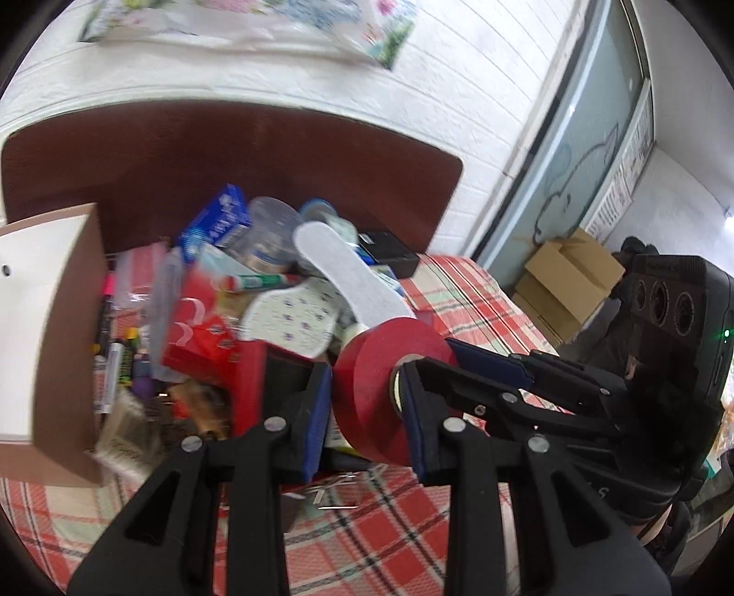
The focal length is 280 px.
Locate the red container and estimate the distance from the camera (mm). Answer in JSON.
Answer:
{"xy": [248, 367], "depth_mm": 156}

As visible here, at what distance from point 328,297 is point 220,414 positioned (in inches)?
7.43

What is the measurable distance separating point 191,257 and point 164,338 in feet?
0.36

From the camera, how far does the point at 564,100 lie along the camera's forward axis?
0.51 metres

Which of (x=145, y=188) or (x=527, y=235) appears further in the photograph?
(x=527, y=235)

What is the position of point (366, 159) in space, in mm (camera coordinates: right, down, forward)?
(-2, -225, 414)

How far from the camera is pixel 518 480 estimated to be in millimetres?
62

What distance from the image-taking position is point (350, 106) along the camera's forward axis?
1.191 ft

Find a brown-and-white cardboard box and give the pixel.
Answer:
[51,317]

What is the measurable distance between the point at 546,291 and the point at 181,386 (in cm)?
122.0

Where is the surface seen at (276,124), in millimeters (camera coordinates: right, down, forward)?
(-122, -234, 310)

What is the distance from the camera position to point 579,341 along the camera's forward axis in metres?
1.43

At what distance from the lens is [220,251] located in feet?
0.91

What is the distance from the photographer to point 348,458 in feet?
0.68

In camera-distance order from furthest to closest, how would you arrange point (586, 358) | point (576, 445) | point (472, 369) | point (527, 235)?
point (586, 358)
point (527, 235)
point (472, 369)
point (576, 445)

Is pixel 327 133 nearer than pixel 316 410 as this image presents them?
No

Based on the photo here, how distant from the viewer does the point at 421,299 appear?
1.580 ft

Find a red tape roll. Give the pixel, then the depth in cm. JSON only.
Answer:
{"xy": [383, 385], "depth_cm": 11.3}

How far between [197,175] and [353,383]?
1.177 feet

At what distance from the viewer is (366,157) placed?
41.0cm
